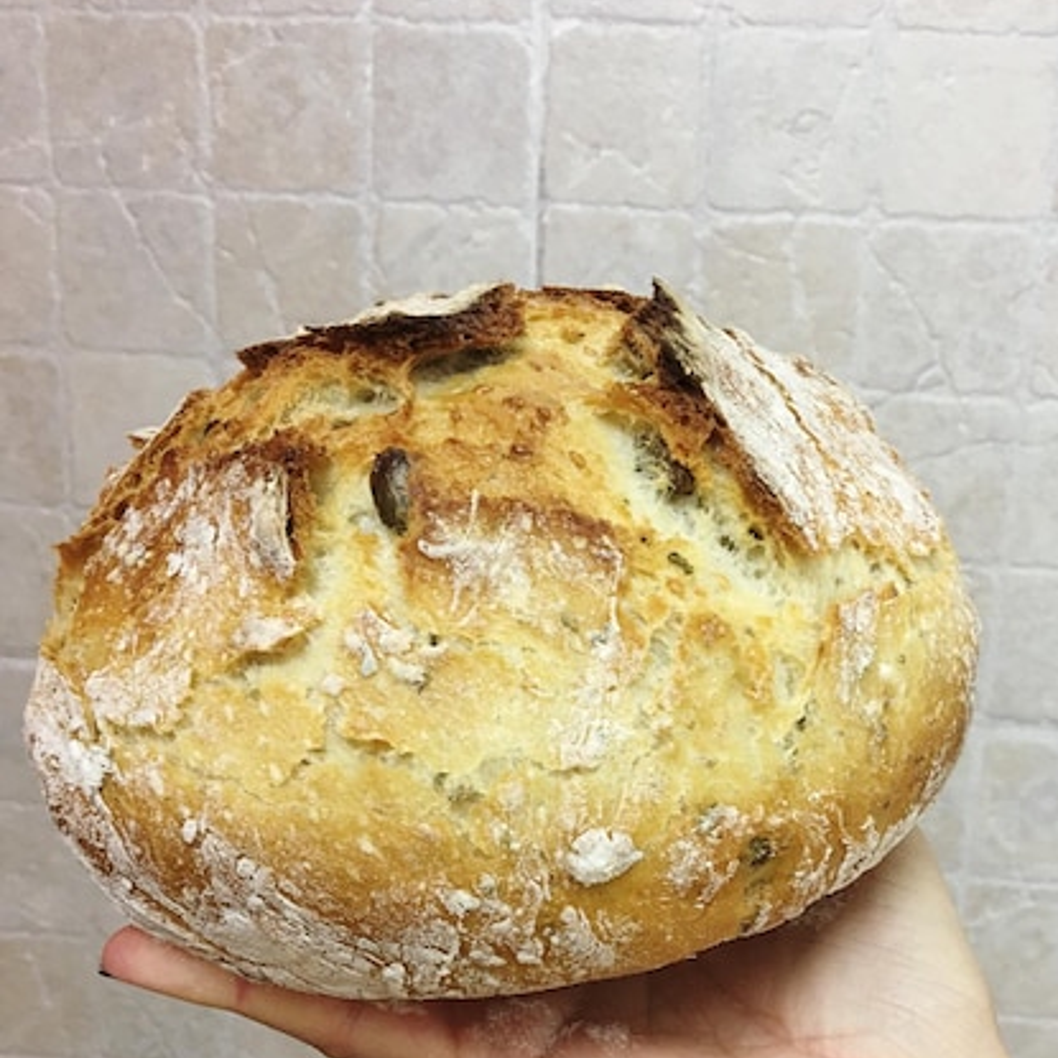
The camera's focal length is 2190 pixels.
Would the loaf of bread make it through a 33 cm-wide passage?
yes
